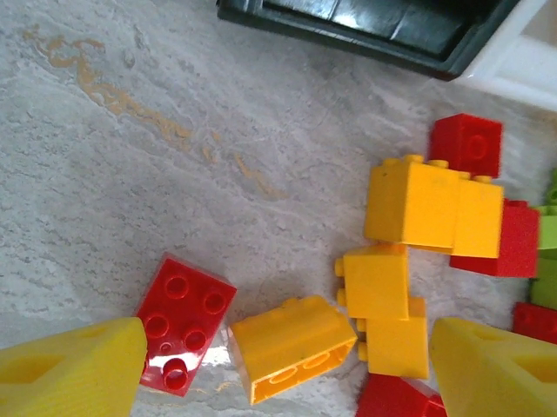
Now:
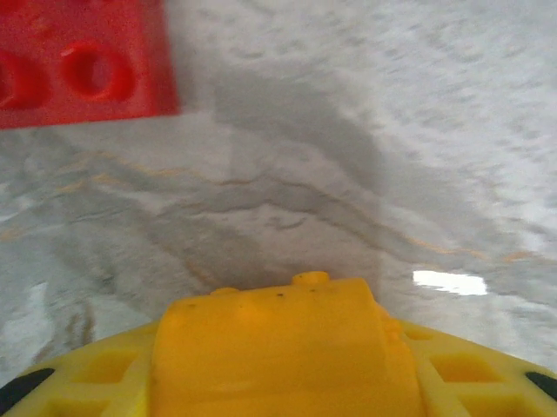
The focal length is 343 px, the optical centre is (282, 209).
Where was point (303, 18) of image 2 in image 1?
[71, 286]
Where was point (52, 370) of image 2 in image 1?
on the gripper
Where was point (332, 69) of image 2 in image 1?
[92, 309]
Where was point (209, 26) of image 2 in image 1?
[10, 299]
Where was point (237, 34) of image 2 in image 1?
[29, 300]
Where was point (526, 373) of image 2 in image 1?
on the gripper
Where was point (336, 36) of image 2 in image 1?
[92, 292]
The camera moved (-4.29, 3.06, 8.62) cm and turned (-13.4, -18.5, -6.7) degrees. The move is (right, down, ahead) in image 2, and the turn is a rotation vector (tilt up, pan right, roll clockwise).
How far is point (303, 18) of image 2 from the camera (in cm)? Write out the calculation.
Match in image 1: (71, 286)
Lens distortion: small
Corrected for the turn = (71, 286) rotated by (13.4, 18.5, 6.7) degrees = (202, 184)
Shift in y = 184 - 18 = 166 px
Pixels from centre = 184 - 209 = -25 px
Depth = (focal length × move down - pixels from centre × move ahead) / shift = (343 × 3.06 - (-25) × 8.62) / 166 = (1049.58 - (-215.5)) / 166 = 1265.08 / 166 = 7.6 cm
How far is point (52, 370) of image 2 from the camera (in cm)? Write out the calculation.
Match in image 1: it moves with the camera, so can't triangulate
Depth by eye ≈ 6.3 cm
